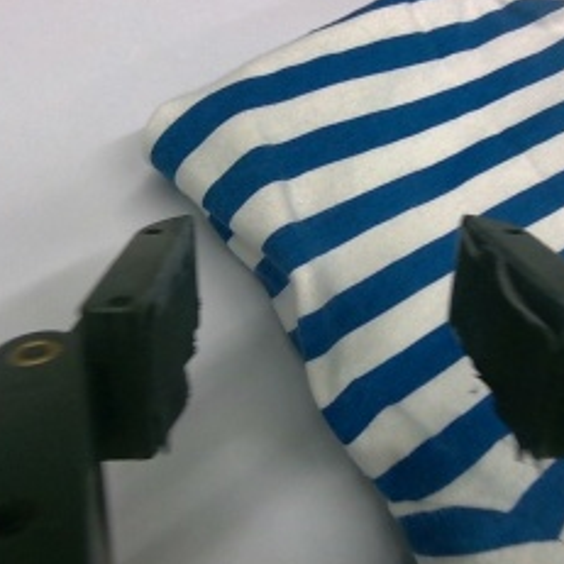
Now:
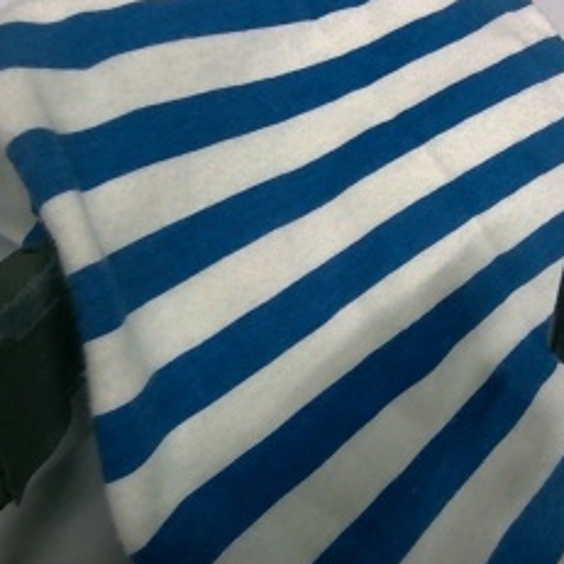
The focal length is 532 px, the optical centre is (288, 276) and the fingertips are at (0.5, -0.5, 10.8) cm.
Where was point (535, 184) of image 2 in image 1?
out of view
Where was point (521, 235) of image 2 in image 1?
out of view
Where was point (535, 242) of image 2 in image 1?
out of view
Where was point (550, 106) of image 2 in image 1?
out of view
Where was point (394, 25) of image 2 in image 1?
[500, 64]
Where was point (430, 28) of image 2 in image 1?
[529, 66]
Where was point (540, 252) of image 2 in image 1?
out of view
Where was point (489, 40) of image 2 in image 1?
out of view
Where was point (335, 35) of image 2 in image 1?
[456, 70]
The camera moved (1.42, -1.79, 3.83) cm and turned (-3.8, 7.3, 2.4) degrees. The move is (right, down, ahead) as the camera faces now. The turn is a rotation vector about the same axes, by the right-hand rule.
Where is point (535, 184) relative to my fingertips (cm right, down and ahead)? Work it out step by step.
Match in image 1: out of view, so can't triangulate
Estimated depth ≈ 11.7 cm
Right of the camera = (x − centre x) × depth / focal length = (535 − 288) × 11.7 / 532 = 5.4 cm
Down from the camera = (y − centre y) × depth / focal length = (184 − 276) × 11.7 / 532 = -2.0 cm
From the fingertips = (right, down, depth) − fingertips = (5.4, -2.0, 11.7) − (0.5, -0.5, 10.8) = (4.9, -1.5, 0.9) cm
If I closed now, would that point be between the fingertips? no
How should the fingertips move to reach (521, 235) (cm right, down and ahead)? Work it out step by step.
Match in image 1: out of view, so can't triangulate
Estimated depth ≈ 11.0 cm
Right of the camera = (x − centre x) × depth / focal length = (521 − 288) × 11.0 / 532 = 4.8 cm
Down from the camera = (y − centre y) × depth / focal length = (235 − 276) × 11.0 / 532 = -0.8 cm
From the fingertips = (right, down, depth) − fingertips = (4.8, -0.8, 11.0) − (0.5, -0.5, 10.8) = (4.3, -0.3, 0.2) cm
If I closed now, would that point be between the fingertips? maybe
